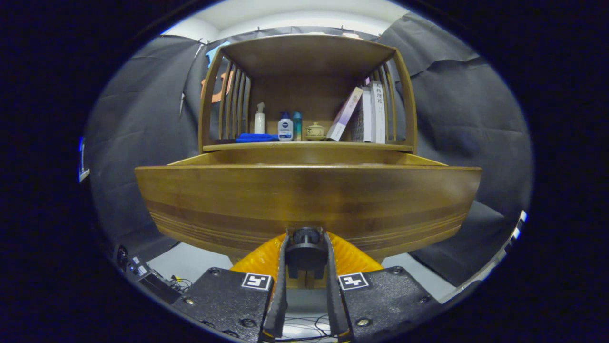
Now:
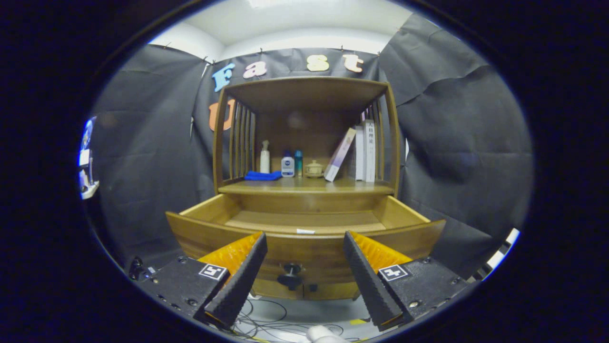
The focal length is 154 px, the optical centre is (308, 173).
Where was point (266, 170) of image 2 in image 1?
[261, 132]
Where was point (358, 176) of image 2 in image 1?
[366, 137]
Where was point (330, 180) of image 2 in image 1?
[335, 139]
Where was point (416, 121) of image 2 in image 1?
[419, 95]
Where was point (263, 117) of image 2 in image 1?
[259, 82]
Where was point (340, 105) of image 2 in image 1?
[344, 68]
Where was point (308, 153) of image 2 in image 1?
[308, 117]
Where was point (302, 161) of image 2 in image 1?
[301, 124]
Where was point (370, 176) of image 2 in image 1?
[380, 137]
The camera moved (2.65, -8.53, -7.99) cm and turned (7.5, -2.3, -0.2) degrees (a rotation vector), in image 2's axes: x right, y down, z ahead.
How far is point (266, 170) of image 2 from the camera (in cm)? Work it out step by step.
In image 1: (261, 132)
Lens distortion: too large to triangulate
Depth ≈ 69.0 cm
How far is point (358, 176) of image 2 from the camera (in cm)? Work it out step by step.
In image 1: (366, 137)
Lens distortion: too large to triangulate
Depth ≈ 57.6 cm
